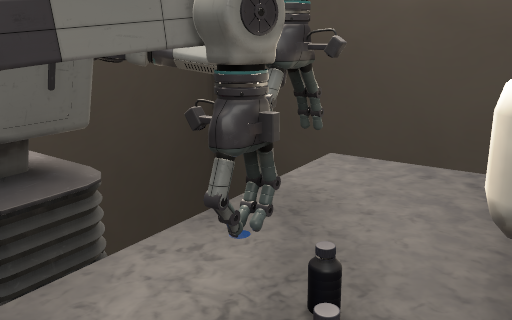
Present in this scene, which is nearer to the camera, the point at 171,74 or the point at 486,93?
the point at 486,93

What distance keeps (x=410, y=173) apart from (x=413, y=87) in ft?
3.534

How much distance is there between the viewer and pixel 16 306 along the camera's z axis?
0.576m

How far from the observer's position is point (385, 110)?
217.5 cm

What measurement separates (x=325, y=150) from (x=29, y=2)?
207.0cm

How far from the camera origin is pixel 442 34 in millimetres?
1964

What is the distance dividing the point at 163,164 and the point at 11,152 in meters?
1.591

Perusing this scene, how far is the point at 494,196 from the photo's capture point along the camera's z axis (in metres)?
0.499

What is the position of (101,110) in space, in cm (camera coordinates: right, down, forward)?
(-70.7, -22.7, 211.9)

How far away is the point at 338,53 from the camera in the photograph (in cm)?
61.9

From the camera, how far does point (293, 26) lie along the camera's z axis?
0.622 m

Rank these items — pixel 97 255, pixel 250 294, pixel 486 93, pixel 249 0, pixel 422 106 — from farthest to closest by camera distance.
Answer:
pixel 422 106 → pixel 486 93 → pixel 97 255 → pixel 250 294 → pixel 249 0

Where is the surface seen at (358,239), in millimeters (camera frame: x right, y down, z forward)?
(168, 130, 757)

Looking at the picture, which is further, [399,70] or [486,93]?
[399,70]

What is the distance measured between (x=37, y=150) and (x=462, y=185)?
160.4 centimetres

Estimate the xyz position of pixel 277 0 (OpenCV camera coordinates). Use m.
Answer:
(0.022, -0.163, 0.473)

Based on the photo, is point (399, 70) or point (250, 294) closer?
point (250, 294)

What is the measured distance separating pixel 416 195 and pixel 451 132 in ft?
3.943

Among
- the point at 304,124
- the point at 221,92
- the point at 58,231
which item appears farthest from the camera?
the point at 58,231

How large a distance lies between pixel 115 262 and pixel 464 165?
1753 millimetres

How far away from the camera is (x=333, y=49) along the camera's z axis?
61.3 cm

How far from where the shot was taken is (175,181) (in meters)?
2.591

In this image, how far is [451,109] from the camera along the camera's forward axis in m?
2.008
